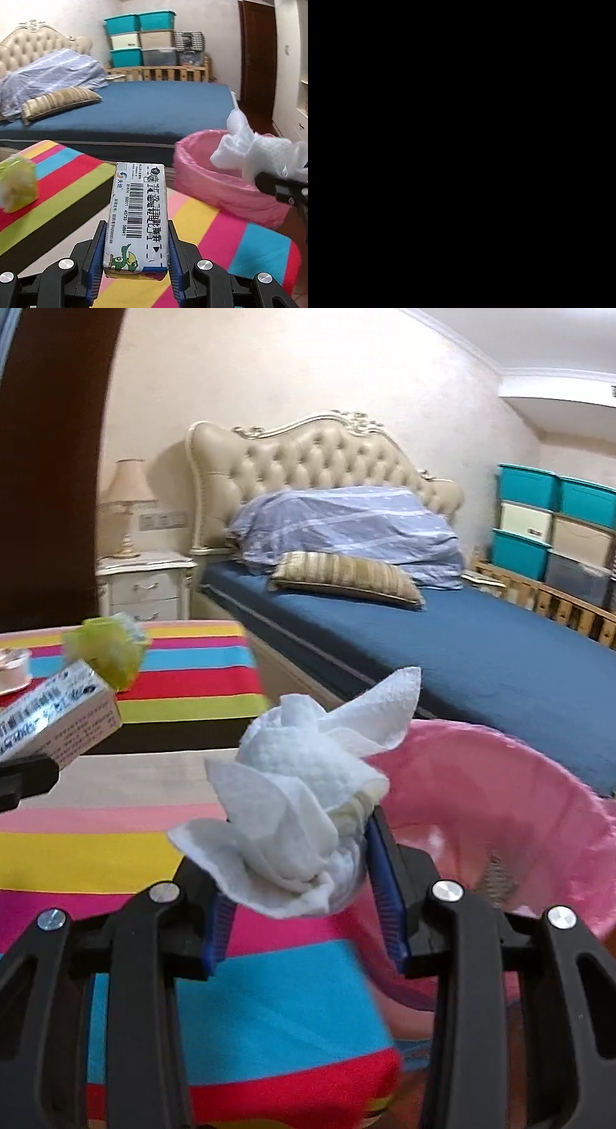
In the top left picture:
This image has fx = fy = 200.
<question>What's the actual width across the carton at column 136, row 220? In millimeters, please.</question>
<answer>33 mm</answer>
<question>How far are the carton at column 136, row 220 and the striped tablecloth at column 249, row 249 from each other? In millimeters, please.</question>
<answer>161 mm</answer>
